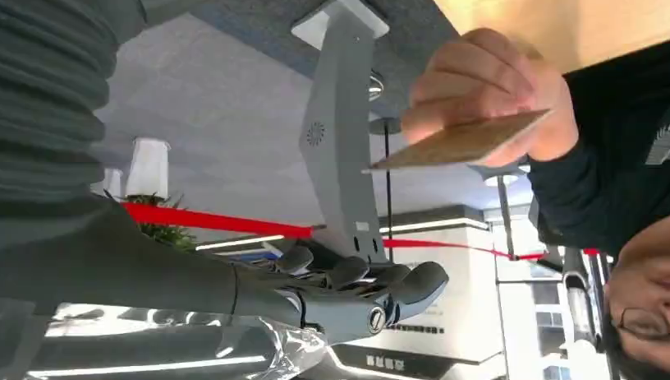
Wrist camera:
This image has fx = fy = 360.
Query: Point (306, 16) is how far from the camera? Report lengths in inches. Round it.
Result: 63
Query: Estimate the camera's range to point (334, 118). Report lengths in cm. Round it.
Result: 139
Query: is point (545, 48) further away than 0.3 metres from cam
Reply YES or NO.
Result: YES
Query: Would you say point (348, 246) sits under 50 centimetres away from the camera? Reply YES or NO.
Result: NO
